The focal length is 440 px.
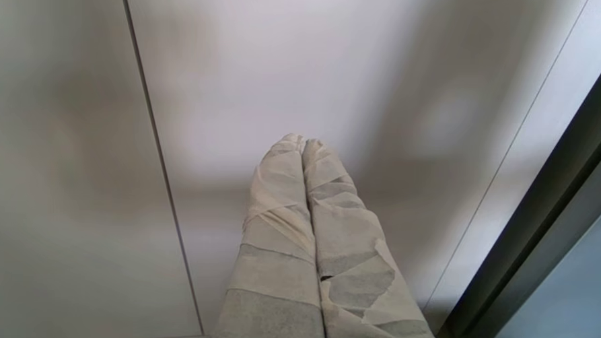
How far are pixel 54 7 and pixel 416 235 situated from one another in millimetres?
595

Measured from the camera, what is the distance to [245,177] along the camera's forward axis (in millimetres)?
567

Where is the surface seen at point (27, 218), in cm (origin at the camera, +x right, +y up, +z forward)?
(-37.6, -6.8, 56.7)

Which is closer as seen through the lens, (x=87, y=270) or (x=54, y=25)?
(x=54, y=25)

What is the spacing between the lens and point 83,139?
48.3cm

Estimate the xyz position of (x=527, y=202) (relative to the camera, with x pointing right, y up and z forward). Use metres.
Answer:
(0.351, -0.053, 0.710)

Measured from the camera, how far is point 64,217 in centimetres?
57.6

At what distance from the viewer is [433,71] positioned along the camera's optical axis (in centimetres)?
49.2

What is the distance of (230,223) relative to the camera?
2.075 feet

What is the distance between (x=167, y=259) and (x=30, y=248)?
202mm

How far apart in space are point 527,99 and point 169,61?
41.6 centimetres

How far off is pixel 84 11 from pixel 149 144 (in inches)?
6.60

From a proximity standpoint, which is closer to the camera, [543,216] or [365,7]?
[365,7]

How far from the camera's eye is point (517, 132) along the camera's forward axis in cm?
58.2

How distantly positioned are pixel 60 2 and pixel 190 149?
0.684ft

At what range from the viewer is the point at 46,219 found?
1.877 feet

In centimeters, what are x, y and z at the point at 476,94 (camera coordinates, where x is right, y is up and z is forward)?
(20.1, 8.5, 52.4)

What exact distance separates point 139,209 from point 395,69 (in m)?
0.374

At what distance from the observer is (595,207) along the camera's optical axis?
62.4cm

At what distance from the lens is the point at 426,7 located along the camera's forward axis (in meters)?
0.434

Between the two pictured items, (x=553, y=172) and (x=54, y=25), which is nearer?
(x=54, y=25)
